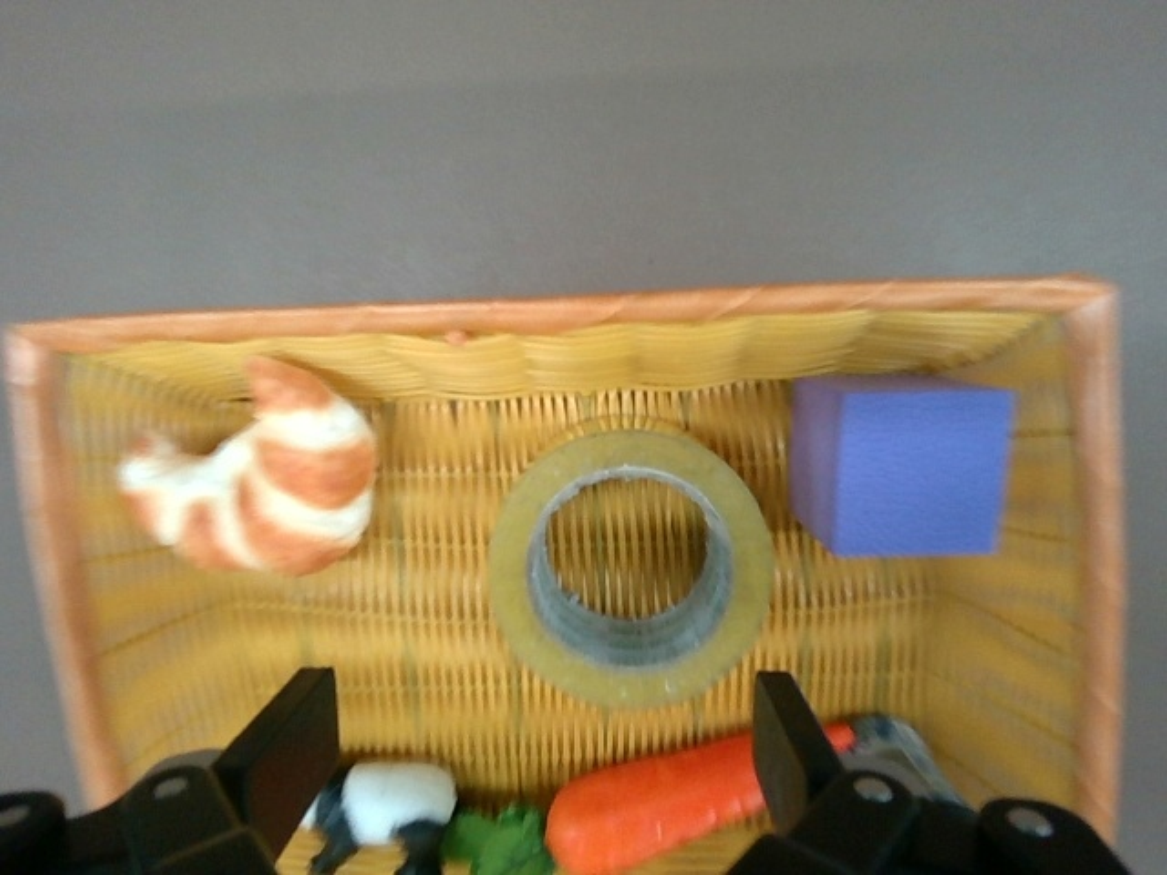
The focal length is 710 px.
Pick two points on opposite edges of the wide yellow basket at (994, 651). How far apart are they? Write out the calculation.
Real span ≈ 40.1 cm
Opposite edges: (38, 580), (1122, 555)
Span in the image = √((1122 − 38)² + (580 − 555)²) = 1084 px
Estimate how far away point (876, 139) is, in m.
0.300
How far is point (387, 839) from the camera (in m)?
0.310
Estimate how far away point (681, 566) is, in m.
0.323
